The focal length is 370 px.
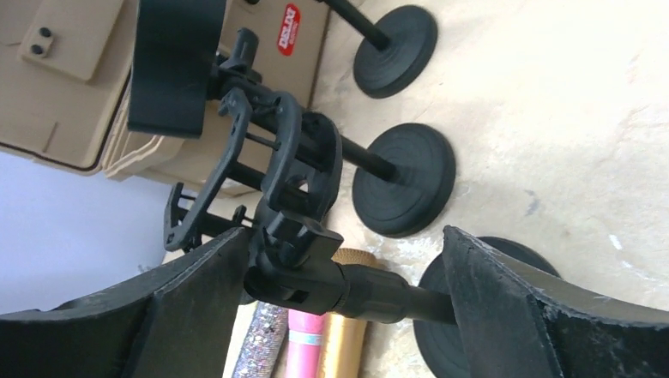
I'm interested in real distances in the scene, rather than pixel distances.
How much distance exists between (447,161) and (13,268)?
76.1cm

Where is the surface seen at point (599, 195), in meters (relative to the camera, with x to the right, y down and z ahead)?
(0.164, 0.004, 0.223)

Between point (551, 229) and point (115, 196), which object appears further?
point (115, 196)

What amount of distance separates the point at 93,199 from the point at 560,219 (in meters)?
0.76

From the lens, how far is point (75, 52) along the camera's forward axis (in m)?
0.54

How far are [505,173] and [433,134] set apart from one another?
0.07 meters

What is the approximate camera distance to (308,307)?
0.16m

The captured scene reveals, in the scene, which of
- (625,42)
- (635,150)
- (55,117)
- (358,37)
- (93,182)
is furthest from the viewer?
(93,182)

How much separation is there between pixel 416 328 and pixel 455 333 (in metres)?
0.03

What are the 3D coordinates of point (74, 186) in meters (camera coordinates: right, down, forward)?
(-0.470, -0.004, 0.682)

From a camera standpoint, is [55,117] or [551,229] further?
[55,117]

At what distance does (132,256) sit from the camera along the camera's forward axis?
0.77 meters

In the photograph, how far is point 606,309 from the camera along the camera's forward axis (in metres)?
0.07

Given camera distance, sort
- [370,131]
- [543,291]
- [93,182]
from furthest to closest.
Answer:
1. [93,182]
2. [370,131]
3. [543,291]

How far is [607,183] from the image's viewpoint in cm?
22.2

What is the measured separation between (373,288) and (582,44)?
239mm

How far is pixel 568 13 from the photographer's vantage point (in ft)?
0.91

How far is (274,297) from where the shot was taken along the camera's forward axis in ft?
0.49

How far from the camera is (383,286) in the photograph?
179 millimetres

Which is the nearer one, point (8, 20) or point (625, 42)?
point (625, 42)

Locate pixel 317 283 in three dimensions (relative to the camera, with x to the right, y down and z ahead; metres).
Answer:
(-0.007, 0.039, 0.152)

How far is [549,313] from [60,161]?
0.59m

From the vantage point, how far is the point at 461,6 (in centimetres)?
36.5
